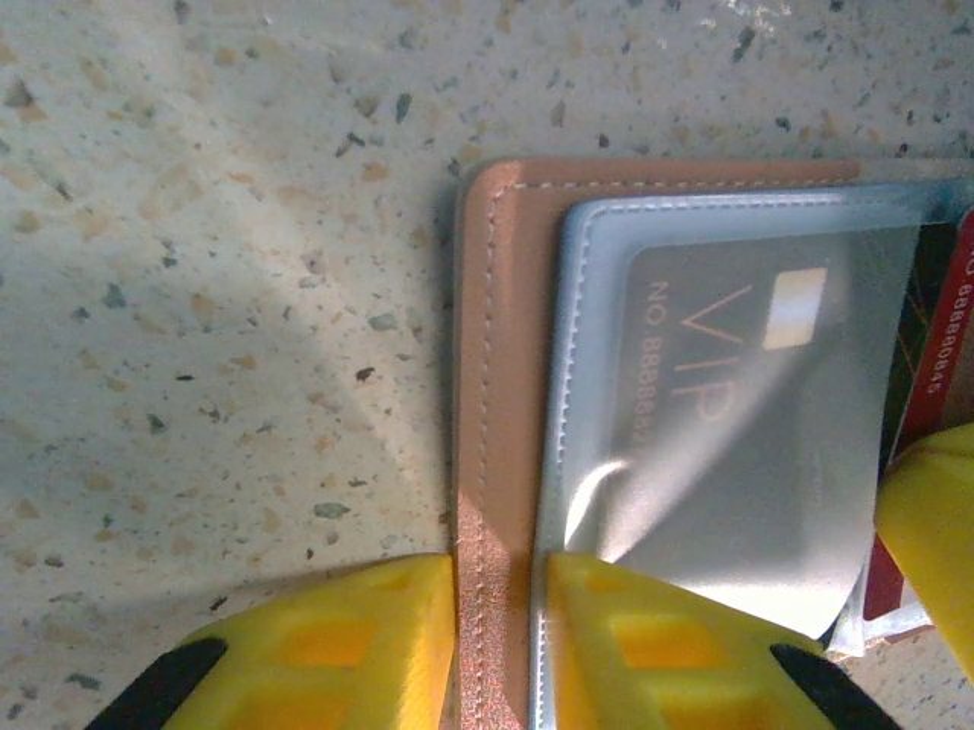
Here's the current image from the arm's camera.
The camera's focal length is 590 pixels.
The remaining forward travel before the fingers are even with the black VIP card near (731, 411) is 0.6 cm.
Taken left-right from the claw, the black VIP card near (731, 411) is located 3.4 cm to the right.
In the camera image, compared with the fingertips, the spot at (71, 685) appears lower.
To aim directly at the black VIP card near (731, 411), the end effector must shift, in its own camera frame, up.
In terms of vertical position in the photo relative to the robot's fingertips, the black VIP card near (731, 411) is further up.
